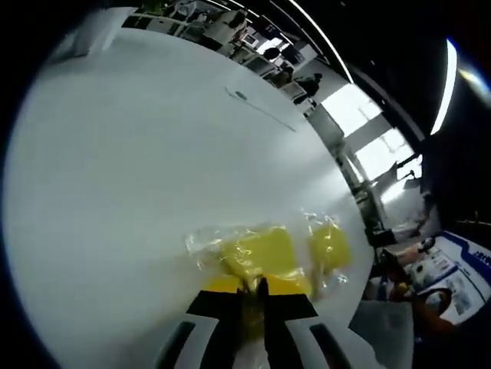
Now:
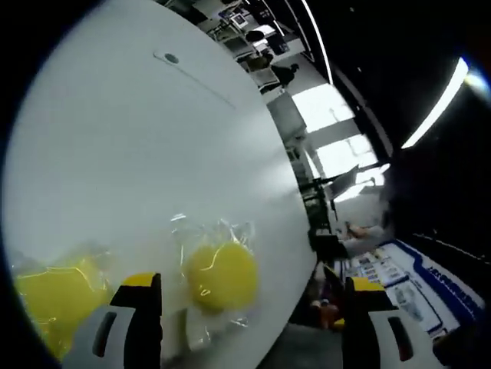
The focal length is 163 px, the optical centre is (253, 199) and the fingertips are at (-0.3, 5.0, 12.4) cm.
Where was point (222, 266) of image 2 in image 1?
[334, 237]
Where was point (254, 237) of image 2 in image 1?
[341, 224]
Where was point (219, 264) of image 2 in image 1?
[332, 236]
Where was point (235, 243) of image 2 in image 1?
[335, 226]
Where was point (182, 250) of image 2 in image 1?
[310, 228]
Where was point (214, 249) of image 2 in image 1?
[327, 227]
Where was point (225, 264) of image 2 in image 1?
[334, 236]
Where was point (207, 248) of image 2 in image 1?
[323, 226]
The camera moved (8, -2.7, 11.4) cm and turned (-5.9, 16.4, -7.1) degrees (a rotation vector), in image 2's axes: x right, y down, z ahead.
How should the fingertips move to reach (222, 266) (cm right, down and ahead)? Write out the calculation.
In image 1: (334, 237)
Lens distortion: too large to triangulate
Estimated depth ~ 14.7 cm
Right of the camera ~ -3.0 cm
Down from the camera ~ 6.5 cm
Offset = (right, down, depth) - fingertips = (-3.0, 6.5, 14.7) - (-0.3, 5.0, 12.4) = (-2.7, 1.5, 2.3) cm
Between the fingers? no
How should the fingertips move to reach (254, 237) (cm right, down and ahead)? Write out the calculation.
In image 1: (341, 224)
Lens distortion: too large to triangulate
Estimated depth ~ 28.9 cm
Right of the camera = (x - centre x) * depth / focal length = (254 - 253) * 28.9 / 163 = 0.2 cm
Down from the camera = (y - centre y) * depth / focal length = (237 - 199) * 28.9 / 163 = 6.7 cm
Offset = (right, down, depth) - fingertips = (0.2, 6.7, 28.9) - (-0.3, 5.0, 12.4) = (0.5, 1.7, 16.5) cm
Between the fingers? no
